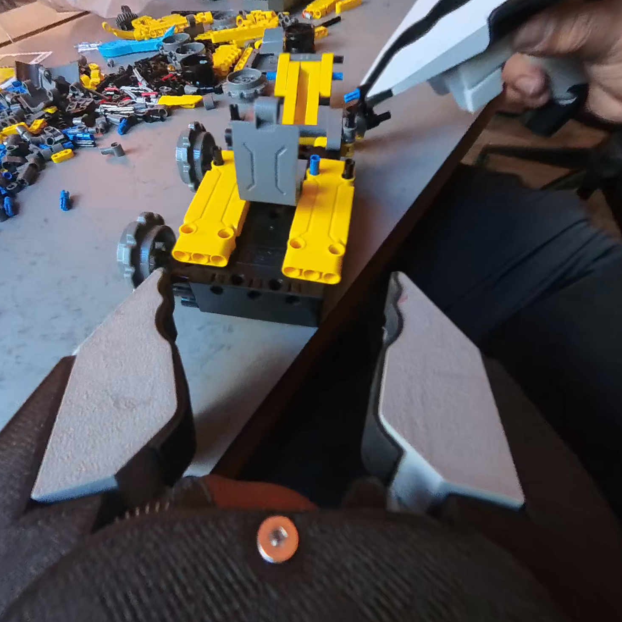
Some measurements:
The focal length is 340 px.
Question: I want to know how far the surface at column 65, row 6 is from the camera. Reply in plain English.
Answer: The depth is 39.3 cm.

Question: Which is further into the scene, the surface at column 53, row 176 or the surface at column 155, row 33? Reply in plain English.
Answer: The more distant is the surface at column 155, row 33.

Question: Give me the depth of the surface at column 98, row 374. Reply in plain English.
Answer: Close to 7.8 cm.

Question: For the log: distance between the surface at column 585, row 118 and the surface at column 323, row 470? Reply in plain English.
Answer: Looks like 31.2 cm.

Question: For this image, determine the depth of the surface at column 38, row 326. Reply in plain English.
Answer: Approximately 15.9 cm.

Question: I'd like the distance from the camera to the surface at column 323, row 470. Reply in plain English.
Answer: The camera is 14.5 cm from the surface at column 323, row 470.

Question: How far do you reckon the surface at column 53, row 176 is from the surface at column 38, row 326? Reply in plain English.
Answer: My estimate is 14.0 cm.

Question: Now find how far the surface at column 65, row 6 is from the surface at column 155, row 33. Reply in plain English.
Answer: It's about 15.8 cm.

